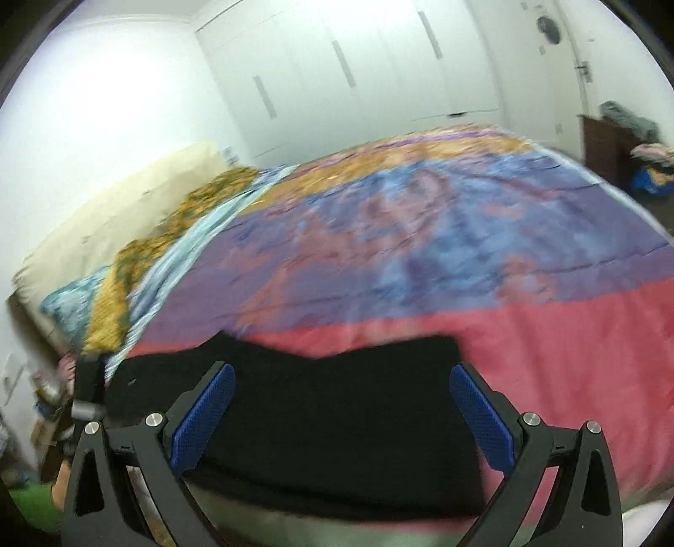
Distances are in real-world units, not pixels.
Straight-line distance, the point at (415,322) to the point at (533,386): 166 millimetres.
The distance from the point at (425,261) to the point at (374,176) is 533 millimetres.
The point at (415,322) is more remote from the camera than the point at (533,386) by 129 millimetres.
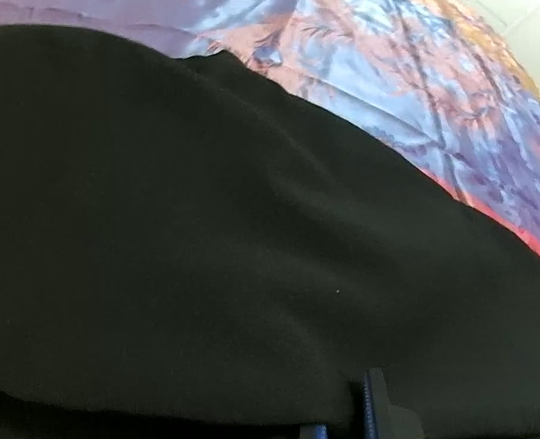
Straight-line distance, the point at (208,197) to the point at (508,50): 1474 millimetres.
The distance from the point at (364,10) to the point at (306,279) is 509 millimetres.
